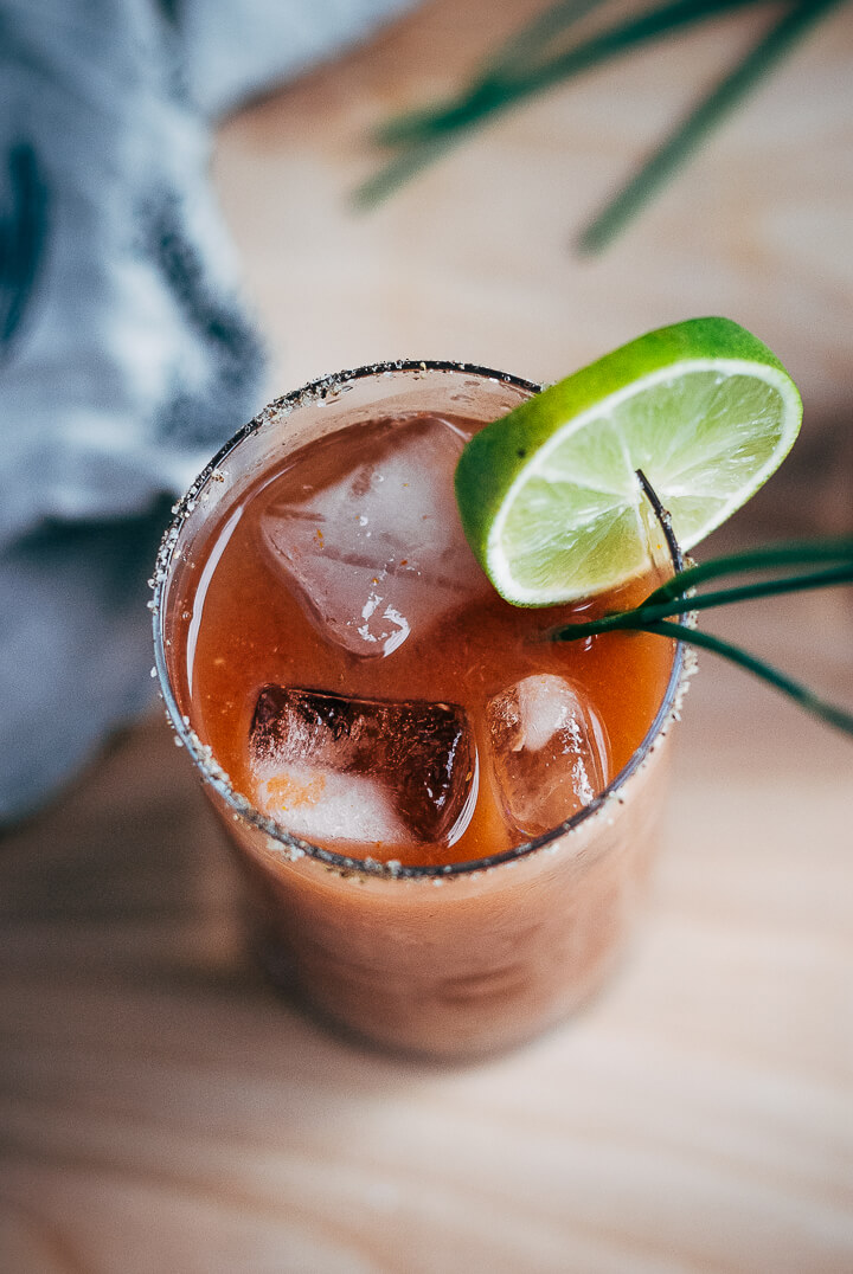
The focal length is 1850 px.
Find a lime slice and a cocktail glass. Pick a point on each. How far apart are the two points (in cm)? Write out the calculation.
Lime slice: pixel (601, 446), depth ≈ 27.1 cm
Cocktail glass: pixel (397, 912), depth ≈ 27.5 cm
Difference in the image plane ≈ 7.5 cm
Depth difference = 27.5 - 27.1 = 0.4 cm
Total distance = √(difference in the image plane² + depth difference²) = √(7.5² + 0.4²) = 7.5 cm
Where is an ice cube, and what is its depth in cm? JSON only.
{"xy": [377, 533], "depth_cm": 30.9}
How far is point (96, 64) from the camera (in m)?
0.35
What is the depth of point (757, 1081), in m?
0.34
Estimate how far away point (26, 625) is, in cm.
34.4
